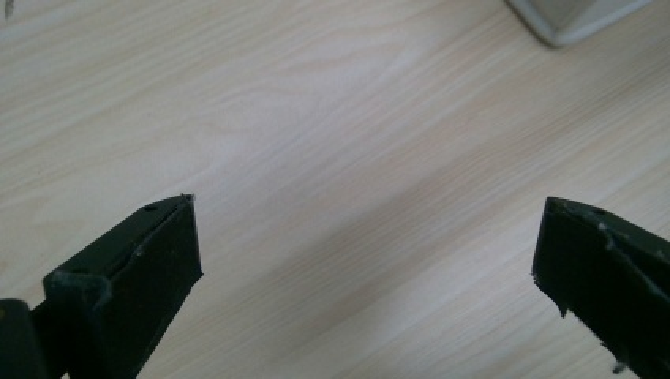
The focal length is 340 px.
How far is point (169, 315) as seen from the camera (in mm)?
75

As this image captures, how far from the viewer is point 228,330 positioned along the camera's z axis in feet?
0.54

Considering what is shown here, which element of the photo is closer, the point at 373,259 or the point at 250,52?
the point at 373,259

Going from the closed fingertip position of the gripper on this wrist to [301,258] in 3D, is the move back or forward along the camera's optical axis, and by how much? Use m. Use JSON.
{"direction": "forward", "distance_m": 0.060}

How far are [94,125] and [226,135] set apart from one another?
2.91 inches

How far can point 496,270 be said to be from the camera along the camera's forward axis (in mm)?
174

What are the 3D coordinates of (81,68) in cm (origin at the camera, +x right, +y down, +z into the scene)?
(-14.5, -6.9, 19.5)

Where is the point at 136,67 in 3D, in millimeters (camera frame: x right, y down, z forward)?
(-114, -70, 195)

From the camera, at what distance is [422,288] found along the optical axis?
0.17 meters

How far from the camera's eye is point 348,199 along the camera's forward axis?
18.1cm

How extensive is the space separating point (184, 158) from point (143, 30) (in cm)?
8.5

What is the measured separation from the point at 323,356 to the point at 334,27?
0.591 ft

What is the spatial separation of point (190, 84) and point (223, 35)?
1.41 inches

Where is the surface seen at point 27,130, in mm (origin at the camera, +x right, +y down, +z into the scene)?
(-169, -33, 186)

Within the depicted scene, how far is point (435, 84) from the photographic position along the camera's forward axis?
19.5cm

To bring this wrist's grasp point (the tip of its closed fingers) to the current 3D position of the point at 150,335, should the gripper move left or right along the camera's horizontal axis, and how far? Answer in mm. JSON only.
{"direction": "left", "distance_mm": 47}

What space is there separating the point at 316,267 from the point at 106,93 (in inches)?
6.02

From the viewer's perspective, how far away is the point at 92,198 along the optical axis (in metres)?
0.18

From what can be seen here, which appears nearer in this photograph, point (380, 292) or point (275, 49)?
point (380, 292)

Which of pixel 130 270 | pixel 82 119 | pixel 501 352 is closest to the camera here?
pixel 130 270

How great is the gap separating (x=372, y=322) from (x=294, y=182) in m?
0.08

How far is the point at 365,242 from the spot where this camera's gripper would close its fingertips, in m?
0.07

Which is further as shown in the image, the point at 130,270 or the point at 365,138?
the point at 365,138

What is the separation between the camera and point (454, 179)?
0.602ft

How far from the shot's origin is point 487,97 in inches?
7.63

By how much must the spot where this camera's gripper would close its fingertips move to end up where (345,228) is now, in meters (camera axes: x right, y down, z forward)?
(-0.004, 0.012, 0.064)

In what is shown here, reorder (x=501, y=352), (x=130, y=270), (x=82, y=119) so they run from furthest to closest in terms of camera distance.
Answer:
(x=82, y=119)
(x=501, y=352)
(x=130, y=270)
